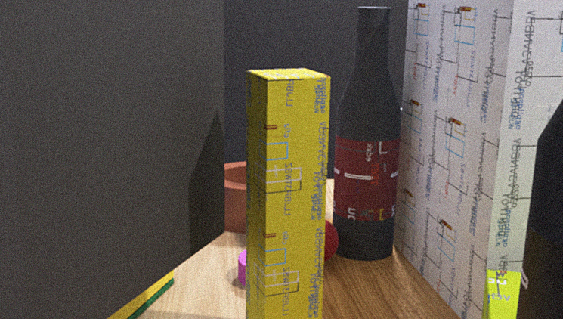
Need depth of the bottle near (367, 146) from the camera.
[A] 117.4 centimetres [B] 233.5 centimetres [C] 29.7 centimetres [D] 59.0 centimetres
D
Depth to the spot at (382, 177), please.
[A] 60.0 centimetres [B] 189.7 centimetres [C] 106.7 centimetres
A
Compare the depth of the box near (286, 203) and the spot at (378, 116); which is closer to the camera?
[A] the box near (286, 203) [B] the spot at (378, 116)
A
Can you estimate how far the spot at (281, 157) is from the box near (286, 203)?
3.1 centimetres
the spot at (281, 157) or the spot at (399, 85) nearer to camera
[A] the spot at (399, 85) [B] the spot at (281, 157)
B
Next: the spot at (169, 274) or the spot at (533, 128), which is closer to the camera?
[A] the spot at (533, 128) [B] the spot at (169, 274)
A
